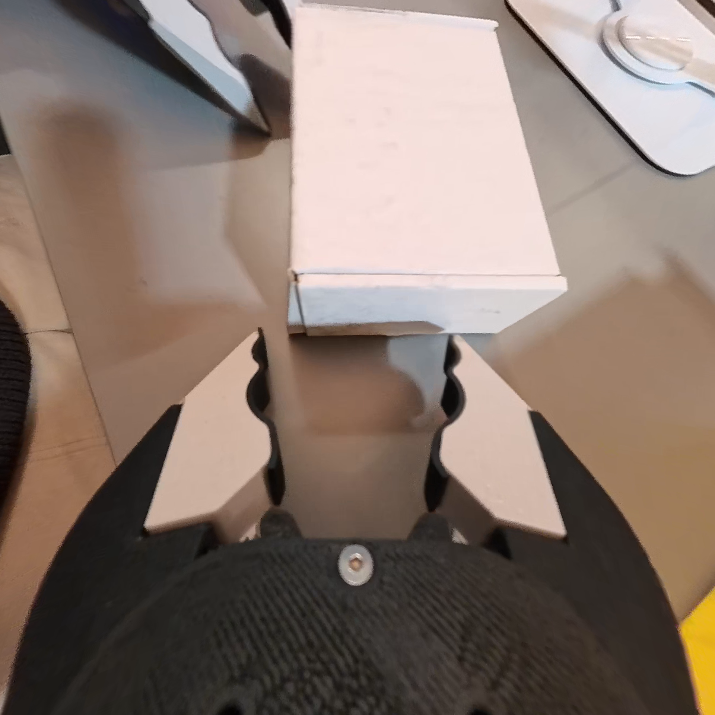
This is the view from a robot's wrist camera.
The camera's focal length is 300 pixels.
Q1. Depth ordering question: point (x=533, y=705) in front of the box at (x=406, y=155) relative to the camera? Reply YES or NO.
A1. YES

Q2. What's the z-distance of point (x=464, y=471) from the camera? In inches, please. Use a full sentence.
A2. The depth of point (x=464, y=471) is 2.7 in.

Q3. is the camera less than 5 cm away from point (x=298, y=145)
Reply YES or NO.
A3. NO

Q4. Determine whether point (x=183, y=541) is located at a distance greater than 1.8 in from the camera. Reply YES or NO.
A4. YES

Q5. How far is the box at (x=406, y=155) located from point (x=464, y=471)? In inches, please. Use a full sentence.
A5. A straight line from the box at (x=406, y=155) to point (x=464, y=471) would be 4.9 in long.

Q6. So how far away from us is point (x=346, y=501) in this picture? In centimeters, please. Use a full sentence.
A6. Point (x=346, y=501) lies at roughly 13.7 cm from the camera.

